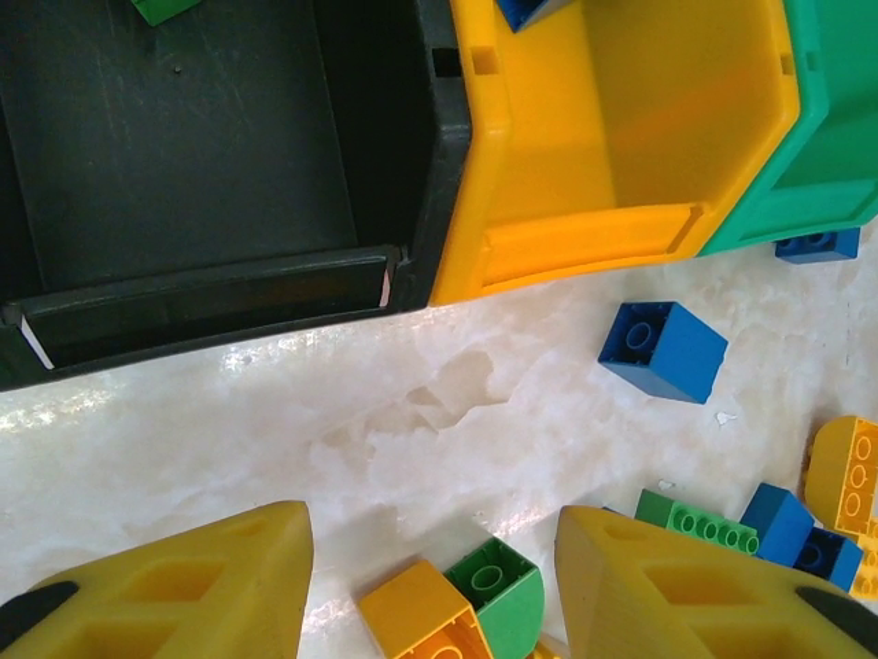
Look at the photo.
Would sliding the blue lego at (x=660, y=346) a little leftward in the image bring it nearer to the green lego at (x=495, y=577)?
Yes
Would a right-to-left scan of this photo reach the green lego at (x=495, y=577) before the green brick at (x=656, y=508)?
No
